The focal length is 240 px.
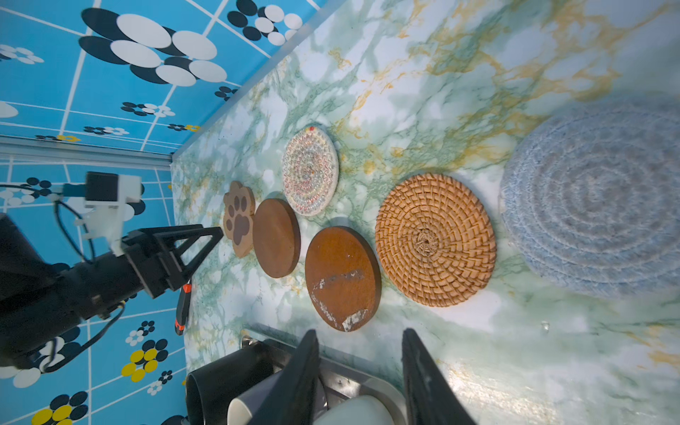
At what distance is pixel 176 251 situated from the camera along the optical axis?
0.967 ft

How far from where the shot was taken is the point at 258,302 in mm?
400

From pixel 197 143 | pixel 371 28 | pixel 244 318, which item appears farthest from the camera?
pixel 197 143

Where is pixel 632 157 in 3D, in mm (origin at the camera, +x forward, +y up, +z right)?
(130, 25, 150)

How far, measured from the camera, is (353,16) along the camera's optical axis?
25.5cm

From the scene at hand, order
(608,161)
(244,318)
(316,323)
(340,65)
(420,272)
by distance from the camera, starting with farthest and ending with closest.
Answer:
(244,318) > (316,323) > (340,65) > (420,272) > (608,161)

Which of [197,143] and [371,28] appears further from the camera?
[197,143]

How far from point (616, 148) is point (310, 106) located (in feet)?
0.924

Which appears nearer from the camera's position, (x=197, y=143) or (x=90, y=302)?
(x=90, y=302)

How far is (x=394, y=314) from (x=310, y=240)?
0.449 feet

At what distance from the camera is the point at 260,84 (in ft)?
1.223

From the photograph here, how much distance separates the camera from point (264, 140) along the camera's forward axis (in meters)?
0.370

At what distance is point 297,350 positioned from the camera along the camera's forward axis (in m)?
0.081

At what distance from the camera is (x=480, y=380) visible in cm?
18.9

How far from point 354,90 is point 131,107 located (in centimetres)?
52.4

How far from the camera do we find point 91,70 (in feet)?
1.246

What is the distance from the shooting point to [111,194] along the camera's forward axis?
273 mm

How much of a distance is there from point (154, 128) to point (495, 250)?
2.439ft

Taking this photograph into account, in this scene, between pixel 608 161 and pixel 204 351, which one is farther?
pixel 204 351

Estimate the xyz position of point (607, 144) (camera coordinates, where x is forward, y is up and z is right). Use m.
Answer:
(0.136, 0.034, 0.143)

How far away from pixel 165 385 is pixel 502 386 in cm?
90.9

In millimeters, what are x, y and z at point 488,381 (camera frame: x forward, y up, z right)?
(185, -128, 100)

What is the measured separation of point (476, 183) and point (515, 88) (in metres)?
0.066
